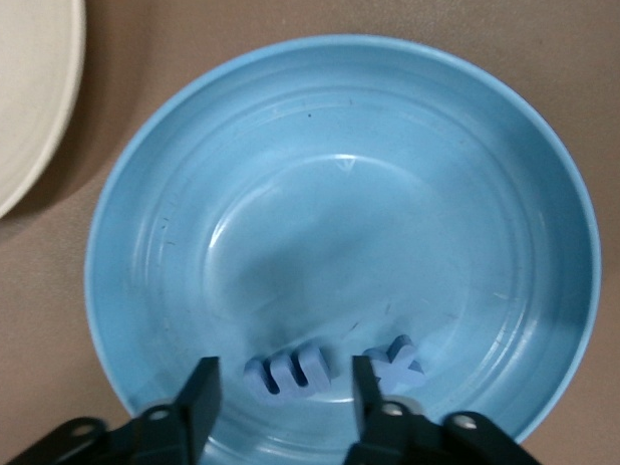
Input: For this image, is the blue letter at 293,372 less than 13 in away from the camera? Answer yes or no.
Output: Yes
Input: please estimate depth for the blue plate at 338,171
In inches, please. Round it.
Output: That's 6 in.
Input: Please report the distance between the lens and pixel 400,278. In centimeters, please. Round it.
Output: I'd estimate 17 cm.
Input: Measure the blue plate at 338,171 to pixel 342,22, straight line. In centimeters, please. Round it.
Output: Roughly 6 cm in a straight line.
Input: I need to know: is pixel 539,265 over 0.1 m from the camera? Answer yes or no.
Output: Yes
